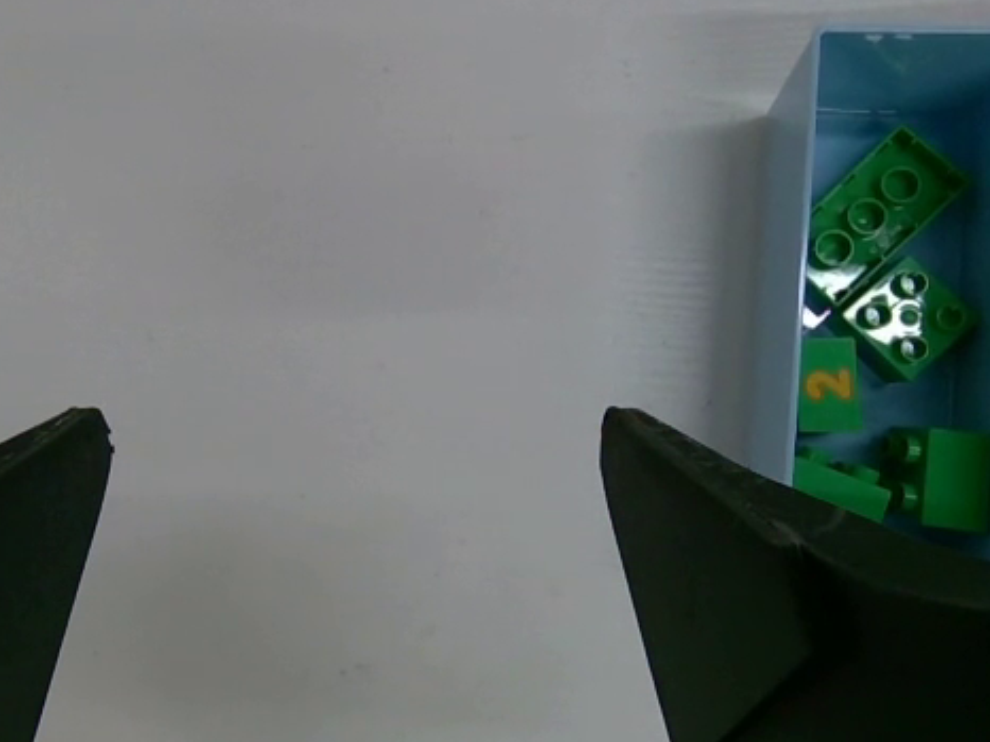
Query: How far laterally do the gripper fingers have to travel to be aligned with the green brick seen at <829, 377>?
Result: Right by 15.7 cm.
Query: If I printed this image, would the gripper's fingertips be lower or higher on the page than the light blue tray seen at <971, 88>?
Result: Lower.
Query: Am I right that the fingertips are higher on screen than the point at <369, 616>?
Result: Yes.
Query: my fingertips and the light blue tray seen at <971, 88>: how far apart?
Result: ~26.1 cm.
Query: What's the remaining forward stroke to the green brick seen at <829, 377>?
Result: ~8.1 cm.
